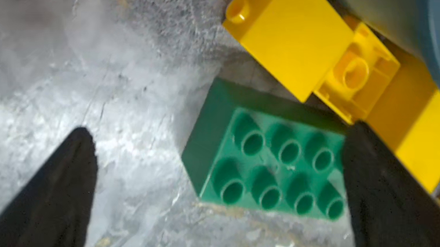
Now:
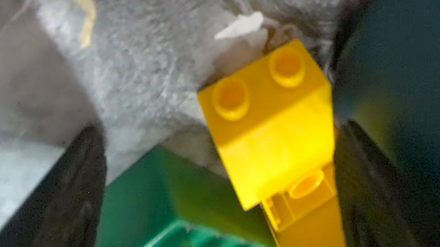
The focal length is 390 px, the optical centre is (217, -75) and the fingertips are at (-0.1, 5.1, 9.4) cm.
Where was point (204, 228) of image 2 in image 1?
[267, 116]
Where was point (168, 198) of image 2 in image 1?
[231, 105]
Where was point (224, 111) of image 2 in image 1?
[234, 18]
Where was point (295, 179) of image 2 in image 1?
[334, 66]
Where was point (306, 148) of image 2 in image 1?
[321, 33]
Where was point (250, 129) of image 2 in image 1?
[255, 20]
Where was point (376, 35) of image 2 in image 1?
out of view
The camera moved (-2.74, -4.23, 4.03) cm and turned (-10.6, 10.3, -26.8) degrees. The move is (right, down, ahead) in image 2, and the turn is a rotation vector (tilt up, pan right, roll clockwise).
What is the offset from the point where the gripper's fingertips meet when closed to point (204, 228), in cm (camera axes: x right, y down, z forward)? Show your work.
Same point in image 1: (267, 116)
Lens distortion: small
Without the rotation = (267, 116) rotated by (10.6, -10.3, 26.8) degrees = (128, 23)
Shift in y = 23 - 228 = -205 px
Pixels from centre = 23 - (-75) = 98 px
Depth = (focal length * move down - pixels from centre * move ahead) / shift = (390 * (-4.23) - 98 * 4.03) / (-205) = (-1649.7 - 394.94) / (-205) = -2044.64 / (-205) = 10.0 cm
Right of the camera: about -0.3 cm
Down from the camera: about 7.2 cm
From the fingertips = (right, down, depth) - fingertips = (-0.3, 7.2, 10.0) - (-0.1, 5.1, 9.4) = (-0.2, 2.1, 0.6) cm
If I closed now, would that point be between the fingertips? no
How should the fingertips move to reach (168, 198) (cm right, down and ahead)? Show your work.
Same point in image 1: (231, 105)
Lens distortion: small
Without the rotation = (231, 105) rotated by (10.6, -10.3, 26.8) degrees = (100, 1)
Shift in y = 1 - 198 = -197 px
Pixels from centre = 1 - (-75) = 76 px
Depth = (focal length * move down - pixels from centre * move ahead) / shift = (390 * (-4.23) - 76 * 4.03) / (-197) = (-1649.7 - 306.28) / (-197) = -1955.98 / (-197) = 9.9 cm
Right of the camera: about -1.3 cm
Down from the camera: about 6.5 cm
From the fingertips = (right, down, depth) - fingertips = (-1.3, 6.5, 9.9) - (-0.1, 5.1, 9.4) = (-1.2, 1.4, 0.5) cm
If I closed now, would that point be between the fingertips? maybe
